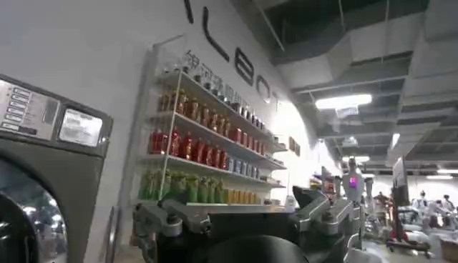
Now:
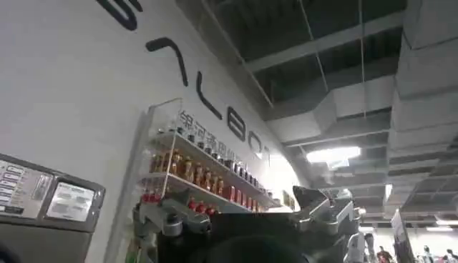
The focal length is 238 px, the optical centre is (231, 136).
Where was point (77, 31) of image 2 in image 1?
out of view
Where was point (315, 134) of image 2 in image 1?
[326, 80]
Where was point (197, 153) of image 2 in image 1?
[203, 94]
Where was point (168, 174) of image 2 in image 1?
[175, 113]
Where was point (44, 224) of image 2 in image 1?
[57, 146]
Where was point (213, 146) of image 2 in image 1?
[220, 88]
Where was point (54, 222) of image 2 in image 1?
[66, 145]
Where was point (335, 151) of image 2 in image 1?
[346, 98]
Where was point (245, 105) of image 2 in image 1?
[255, 47]
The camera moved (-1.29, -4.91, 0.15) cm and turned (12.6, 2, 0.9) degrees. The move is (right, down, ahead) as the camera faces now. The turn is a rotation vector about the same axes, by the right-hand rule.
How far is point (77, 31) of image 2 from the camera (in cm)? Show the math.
In image 1: out of view, so can't triangulate
Depth by eye ≈ 163.7 cm
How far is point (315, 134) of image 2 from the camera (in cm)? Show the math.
In image 1: (326, 80)
Lens distortion: small
Without the rotation = (326, 80) rotated by (-12.6, -2, -0.9) degrees = (314, 132)
Parallax in y = 132 - 134 = -2 px, too small to triangulate
Depth by eye ≈ 531.0 cm
